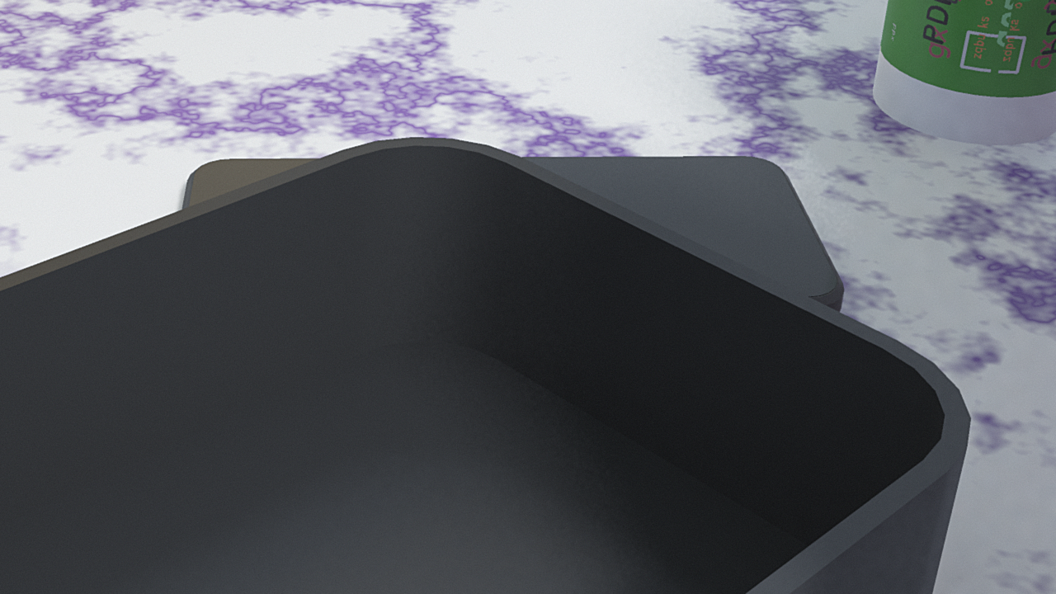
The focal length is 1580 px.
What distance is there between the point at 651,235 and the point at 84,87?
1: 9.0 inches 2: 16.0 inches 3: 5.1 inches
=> 1
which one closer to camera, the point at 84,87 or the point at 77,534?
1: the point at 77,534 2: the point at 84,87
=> 1
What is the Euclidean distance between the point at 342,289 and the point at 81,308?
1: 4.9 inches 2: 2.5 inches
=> 2
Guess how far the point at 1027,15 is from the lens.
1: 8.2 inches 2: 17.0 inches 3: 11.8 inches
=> 2
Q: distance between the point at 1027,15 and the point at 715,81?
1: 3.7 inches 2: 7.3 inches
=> 1
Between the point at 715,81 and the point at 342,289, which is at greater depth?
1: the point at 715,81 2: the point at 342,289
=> 1
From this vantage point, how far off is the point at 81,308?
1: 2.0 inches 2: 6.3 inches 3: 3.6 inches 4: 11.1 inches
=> 4
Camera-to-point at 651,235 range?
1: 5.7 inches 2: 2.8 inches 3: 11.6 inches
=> 3
